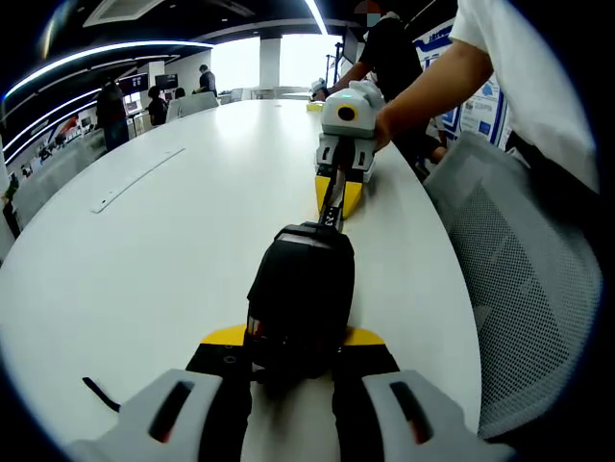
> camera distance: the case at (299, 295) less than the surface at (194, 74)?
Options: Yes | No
Yes
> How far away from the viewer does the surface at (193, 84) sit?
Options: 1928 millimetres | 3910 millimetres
3910 millimetres
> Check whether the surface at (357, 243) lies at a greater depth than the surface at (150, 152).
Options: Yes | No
No
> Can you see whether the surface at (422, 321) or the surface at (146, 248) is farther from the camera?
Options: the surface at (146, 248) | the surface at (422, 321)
the surface at (146, 248)
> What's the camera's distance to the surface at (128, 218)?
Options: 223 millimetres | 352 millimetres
223 millimetres
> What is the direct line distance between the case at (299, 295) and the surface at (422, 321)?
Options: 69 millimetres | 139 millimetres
139 millimetres
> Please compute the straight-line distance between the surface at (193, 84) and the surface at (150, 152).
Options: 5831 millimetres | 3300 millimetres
5831 millimetres
